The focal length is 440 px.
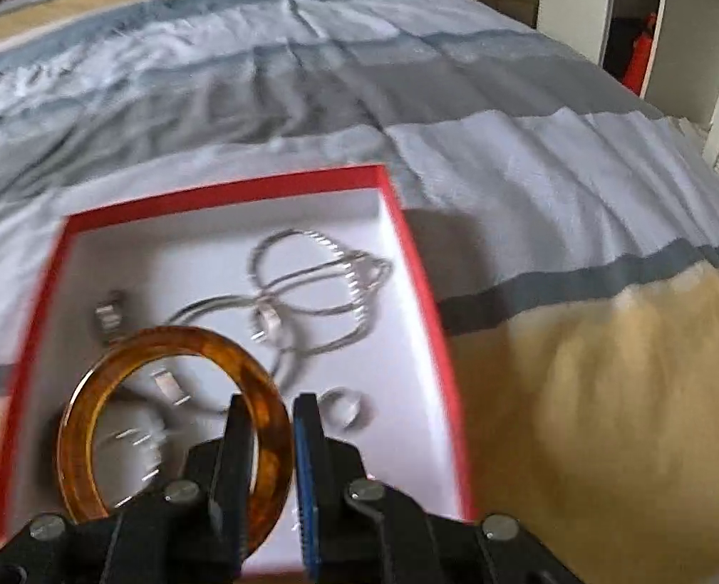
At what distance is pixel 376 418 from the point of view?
0.199m

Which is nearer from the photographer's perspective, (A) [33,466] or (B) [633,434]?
(A) [33,466]

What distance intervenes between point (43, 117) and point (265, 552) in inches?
21.96

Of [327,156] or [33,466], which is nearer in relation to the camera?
[33,466]

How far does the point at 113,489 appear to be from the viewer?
6.58 inches

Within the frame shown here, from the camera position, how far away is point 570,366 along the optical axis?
8.15 inches

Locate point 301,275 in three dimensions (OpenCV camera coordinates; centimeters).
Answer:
(-3.3, -0.9, 24.8)

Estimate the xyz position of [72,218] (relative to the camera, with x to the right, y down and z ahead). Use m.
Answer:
(-0.180, -0.048, 0.231)

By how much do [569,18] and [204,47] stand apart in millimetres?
1348

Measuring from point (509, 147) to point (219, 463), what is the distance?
325 mm

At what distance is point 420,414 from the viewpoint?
7.88 inches

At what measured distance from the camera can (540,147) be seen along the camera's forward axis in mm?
327

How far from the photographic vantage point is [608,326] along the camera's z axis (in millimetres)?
221

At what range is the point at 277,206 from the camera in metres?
0.260

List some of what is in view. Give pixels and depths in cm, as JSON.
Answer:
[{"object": "red-edged box", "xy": [394, 317], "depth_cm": 23.2}]

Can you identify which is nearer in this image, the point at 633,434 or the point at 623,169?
the point at 633,434

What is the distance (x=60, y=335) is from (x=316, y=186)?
0.577ft

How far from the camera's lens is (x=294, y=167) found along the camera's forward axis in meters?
0.307
